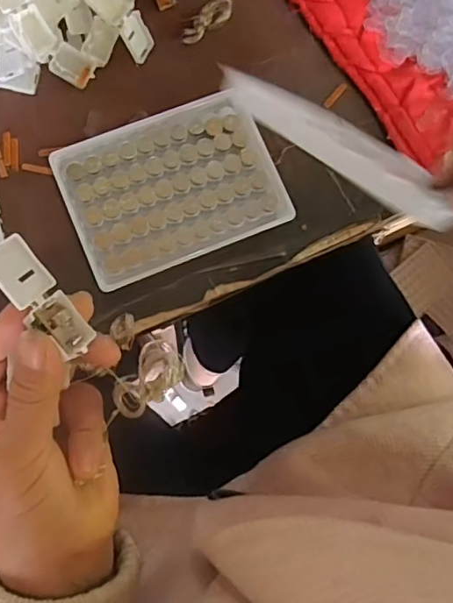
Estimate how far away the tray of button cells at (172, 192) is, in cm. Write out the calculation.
Endpoints: (73, 225), (266, 149)
Real size: about 13.1 cm
Apparent size = sqrt((266 - 73)^2 + (225 - 149)^2) = 207 px
Focal length: about 530 px
Depth = focal length * real size / apparent size = 530 * 13.1 / 207 = 33.5 cm
